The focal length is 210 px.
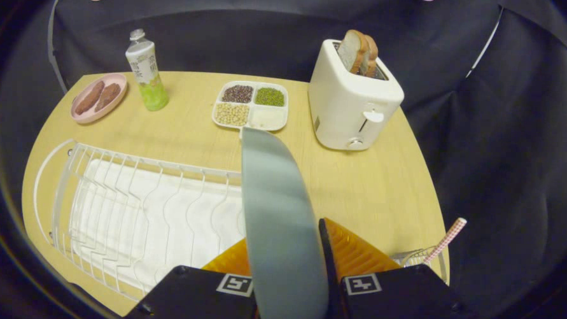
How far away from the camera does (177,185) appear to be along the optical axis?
0.33m

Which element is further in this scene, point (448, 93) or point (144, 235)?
point (448, 93)

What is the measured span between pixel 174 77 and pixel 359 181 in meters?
0.62

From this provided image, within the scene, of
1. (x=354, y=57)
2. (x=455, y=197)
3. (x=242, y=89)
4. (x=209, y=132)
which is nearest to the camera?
(x=354, y=57)

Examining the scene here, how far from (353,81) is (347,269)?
0.31 meters

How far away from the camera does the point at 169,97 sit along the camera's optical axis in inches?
18.60

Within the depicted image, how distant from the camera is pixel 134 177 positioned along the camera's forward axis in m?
0.32

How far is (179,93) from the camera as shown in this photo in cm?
48.8

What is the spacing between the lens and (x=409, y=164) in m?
0.42

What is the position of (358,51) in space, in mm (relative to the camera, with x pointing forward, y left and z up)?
(305, -133, 223)

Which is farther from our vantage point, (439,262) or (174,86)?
(174,86)

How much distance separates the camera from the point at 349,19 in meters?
0.44

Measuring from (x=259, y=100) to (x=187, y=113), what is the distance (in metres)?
0.18

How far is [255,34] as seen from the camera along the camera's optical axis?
0.50 metres

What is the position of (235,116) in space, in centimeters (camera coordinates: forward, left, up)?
(43.2, 10.7, 10.5)

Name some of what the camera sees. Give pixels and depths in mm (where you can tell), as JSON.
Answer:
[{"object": "bottle", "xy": [146, 70], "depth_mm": 322}, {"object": "grey-blue plate", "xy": [279, 226]}, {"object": "white toaster", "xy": [352, 99], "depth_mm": 302}, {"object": "wire basket", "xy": [421, 256]}, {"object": "pink checked spoon handle", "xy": [447, 239], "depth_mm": 161}, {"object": "wooden table", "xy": [360, 188], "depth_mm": 372}]

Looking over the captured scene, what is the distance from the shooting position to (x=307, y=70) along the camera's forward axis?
24.33 inches

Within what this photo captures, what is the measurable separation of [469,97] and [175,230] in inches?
39.61
